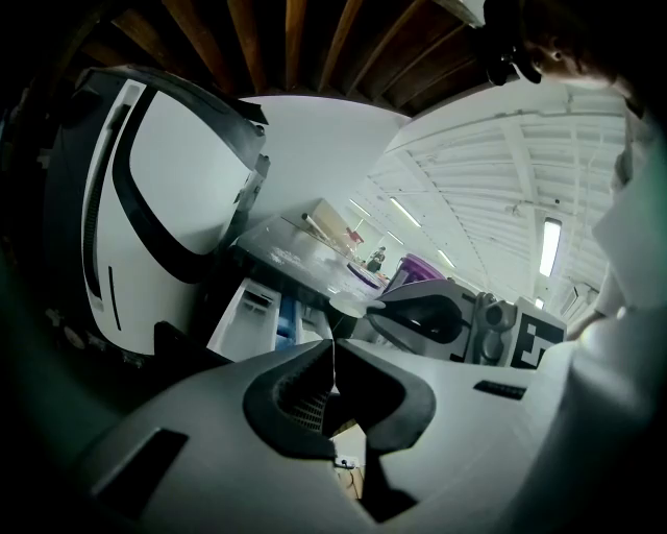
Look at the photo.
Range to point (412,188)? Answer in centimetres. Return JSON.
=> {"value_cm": 293.4}
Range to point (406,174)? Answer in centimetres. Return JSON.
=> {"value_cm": 260.6}
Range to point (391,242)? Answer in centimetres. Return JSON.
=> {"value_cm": 595.4}
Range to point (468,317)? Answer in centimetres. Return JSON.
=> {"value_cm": 12.2}
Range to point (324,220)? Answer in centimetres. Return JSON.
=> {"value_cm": 149.8}
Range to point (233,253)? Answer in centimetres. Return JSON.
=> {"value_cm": 20.1}
